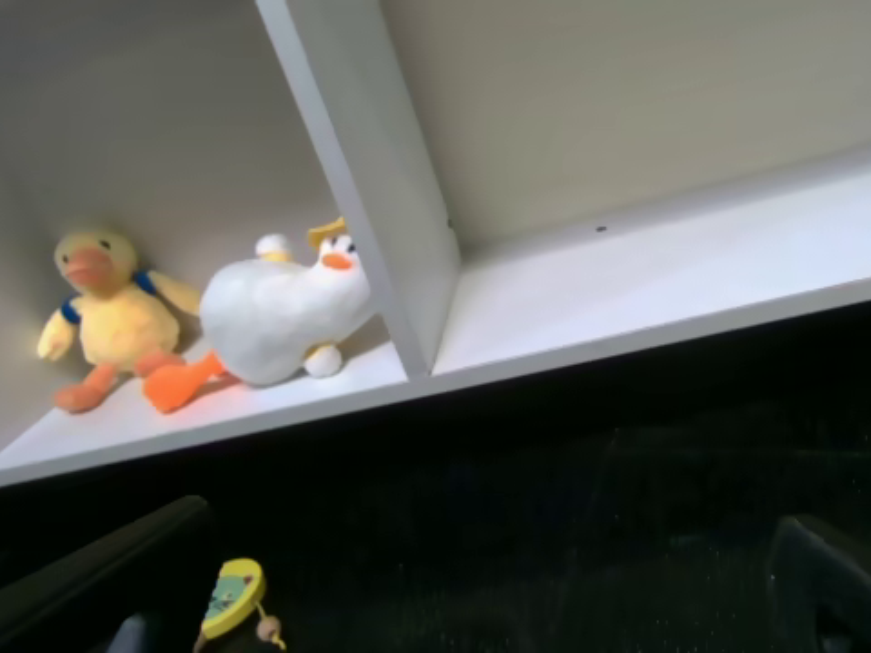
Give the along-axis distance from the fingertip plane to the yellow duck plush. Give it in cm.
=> 30.2 cm
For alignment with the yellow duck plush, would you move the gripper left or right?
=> left
